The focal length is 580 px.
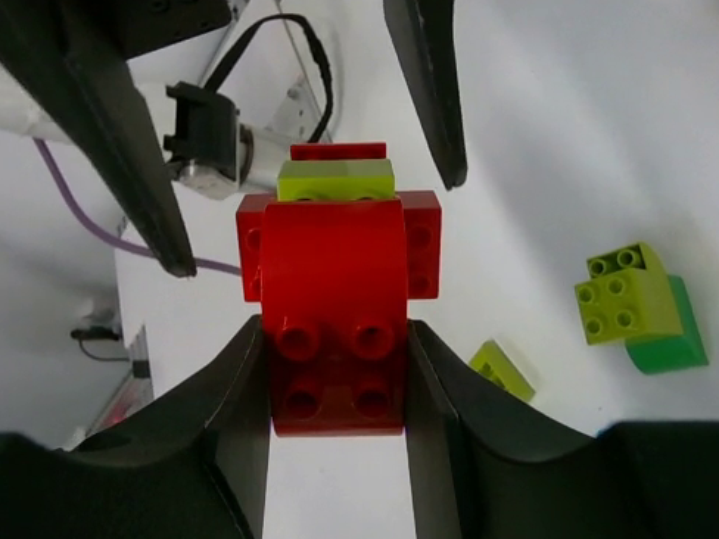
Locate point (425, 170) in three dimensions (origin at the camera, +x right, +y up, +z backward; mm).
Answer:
(53, 81, -470)

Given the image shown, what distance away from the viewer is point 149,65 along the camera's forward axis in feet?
2.80

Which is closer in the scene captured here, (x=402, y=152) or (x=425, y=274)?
(x=425, y=274)

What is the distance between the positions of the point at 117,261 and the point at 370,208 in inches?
41.41

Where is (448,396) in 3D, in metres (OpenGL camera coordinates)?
(0.014, -0.020, -0.094)

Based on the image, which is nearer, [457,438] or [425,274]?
[457,438]

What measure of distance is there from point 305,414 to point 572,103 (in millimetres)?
313

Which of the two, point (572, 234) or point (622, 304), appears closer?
point (622, 304)

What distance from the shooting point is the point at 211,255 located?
2.476ft

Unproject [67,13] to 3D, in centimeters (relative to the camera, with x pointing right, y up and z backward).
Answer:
(-7.2, 6.3, -13.8)

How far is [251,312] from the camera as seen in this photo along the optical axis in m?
0.67

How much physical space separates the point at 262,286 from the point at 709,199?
0.895 ft

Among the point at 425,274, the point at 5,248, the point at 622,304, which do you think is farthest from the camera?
the point at 5,248

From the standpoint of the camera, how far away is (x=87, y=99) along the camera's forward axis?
0.14m

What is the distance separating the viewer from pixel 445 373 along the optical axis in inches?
4.15

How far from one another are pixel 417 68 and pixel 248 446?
103 millimetres

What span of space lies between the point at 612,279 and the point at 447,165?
155 millimetres

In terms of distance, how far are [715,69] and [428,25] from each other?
0.24 m

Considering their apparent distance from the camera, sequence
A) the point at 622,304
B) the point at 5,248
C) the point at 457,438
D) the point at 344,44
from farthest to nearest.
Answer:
the point at 5,248 → the point at 344,44 → the point at 622,304 → the point at 457,438

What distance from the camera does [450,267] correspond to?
439 mm

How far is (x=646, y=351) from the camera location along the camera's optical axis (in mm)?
302

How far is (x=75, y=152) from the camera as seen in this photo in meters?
0.95

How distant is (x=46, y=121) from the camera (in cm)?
42.3
